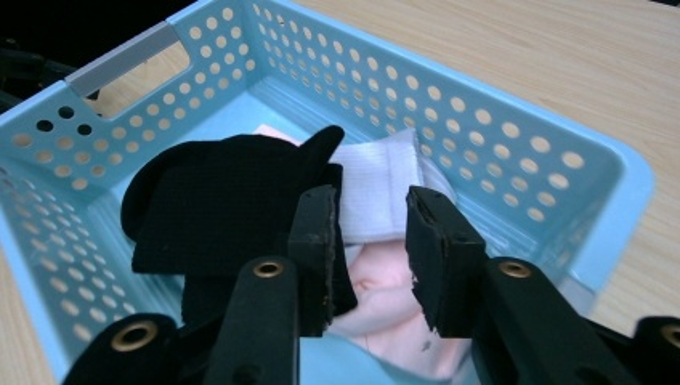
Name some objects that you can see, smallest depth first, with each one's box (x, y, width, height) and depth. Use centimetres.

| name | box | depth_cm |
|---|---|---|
| blue plastic basket | [0, 0, 653, 382] | 17.2 |
| pink sock | [329, 241, 141, 139] | 18.1 |
| white sock | [330, 128, 93, 116] | 21.9 |

